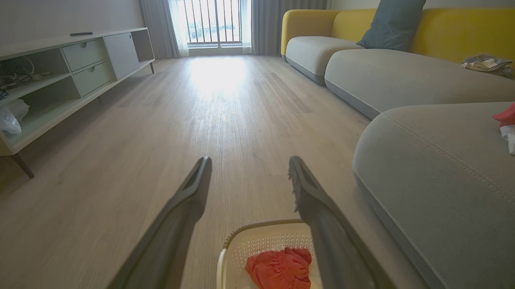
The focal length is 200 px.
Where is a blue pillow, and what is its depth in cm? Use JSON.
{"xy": [390, 33], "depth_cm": 141.5}
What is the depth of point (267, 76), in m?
2.08
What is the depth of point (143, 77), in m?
2.10
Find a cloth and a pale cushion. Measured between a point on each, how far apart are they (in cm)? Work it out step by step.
Cloth: at (276, 268), depth ≈ 45.8 cm
Pale cushion: at (310, 49), depth ≈ 182.9 cm
Offset across the image ≈ 122.9 cm
Depth offset = 182.9 - 45.8 = 137.1 cm
Total distance = √(offset across the image² + depth offset²) = √(122.9² + 137.1²) = 184.1 cm
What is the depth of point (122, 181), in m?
0.80
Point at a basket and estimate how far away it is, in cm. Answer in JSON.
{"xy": [260, 237], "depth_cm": 48.5}
